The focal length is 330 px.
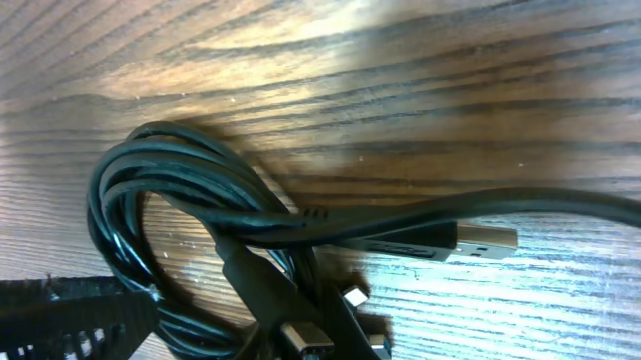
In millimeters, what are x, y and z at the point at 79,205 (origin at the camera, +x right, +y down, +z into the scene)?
(-126, 14, 171)

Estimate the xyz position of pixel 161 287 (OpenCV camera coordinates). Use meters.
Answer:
(-0.078, 0.054, 0.161)

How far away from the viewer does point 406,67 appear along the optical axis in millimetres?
83

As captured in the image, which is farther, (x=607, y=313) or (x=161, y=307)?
(x=161, y=307)

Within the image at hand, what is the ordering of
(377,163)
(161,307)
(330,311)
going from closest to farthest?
(330,311)
(377,163)
(161,307)

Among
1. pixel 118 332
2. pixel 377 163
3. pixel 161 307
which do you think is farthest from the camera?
pixel 161 307

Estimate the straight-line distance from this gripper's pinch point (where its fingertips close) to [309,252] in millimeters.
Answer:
16

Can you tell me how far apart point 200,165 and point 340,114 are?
1.94 inches

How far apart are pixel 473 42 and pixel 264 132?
6.5cm

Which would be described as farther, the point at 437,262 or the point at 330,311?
the point at 437,262

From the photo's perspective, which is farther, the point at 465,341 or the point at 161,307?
the point at 161,307

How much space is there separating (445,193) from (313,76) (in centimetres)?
5.0

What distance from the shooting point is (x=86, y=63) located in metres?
0.130

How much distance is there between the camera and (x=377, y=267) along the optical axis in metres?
0.108

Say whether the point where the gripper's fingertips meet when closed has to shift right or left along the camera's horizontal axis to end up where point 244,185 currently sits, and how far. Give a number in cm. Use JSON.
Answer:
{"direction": "left", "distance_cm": 2.3}

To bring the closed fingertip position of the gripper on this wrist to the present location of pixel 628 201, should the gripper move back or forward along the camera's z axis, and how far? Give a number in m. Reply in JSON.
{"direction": "back", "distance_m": 0.021}

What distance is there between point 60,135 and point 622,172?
21.1cm

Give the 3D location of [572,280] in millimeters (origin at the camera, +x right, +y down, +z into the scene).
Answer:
(67, 27, 85)

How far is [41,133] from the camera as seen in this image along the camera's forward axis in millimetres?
161

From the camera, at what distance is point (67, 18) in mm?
125

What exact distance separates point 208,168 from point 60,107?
96mm

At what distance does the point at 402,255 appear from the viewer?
0.326 ft

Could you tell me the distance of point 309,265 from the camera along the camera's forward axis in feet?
0.347

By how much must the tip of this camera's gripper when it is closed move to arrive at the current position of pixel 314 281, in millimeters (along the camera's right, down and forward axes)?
(-1, -1, 11)

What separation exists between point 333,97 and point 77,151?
134 mm

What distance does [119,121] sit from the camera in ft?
0.441

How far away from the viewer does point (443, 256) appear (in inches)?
3.65
